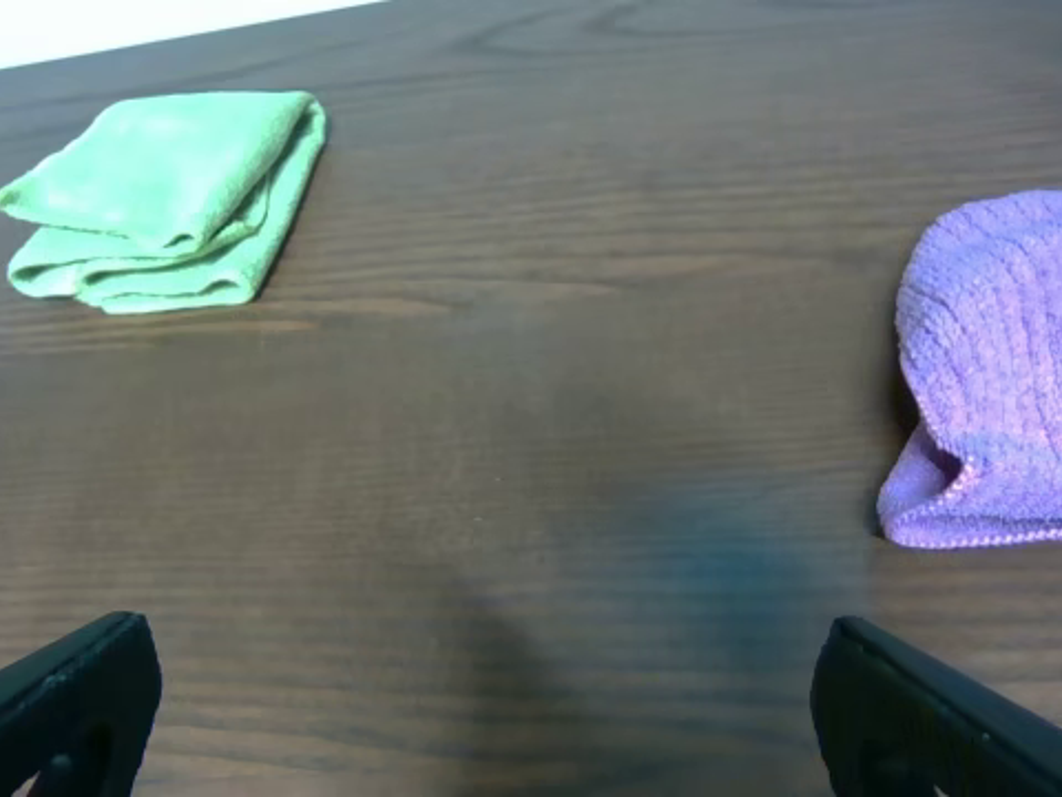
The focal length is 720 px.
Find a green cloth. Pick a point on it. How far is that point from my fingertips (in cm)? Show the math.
Where the fingertips would meet: pixel (472, 654), depth ≈ 9.5 cm
Green cloth: pixel (160, 202), depth ≈ 35.4 cm
Ahead = object depth - fingertip depth = 35.4 - 9.5 = 25.9 cm
Right of the fingertips ≈ -15.7 cm
Down from the fingertips ≈ -13.1 cm
Total distance = sqrt(ahead^2 + right^2 + down^2) = sqrt(25.9^2 + (-15.7)^2 + (-13.1)^2) = 33.0 cm
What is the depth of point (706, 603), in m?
0.213
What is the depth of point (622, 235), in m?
0.323
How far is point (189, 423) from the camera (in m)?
0.293
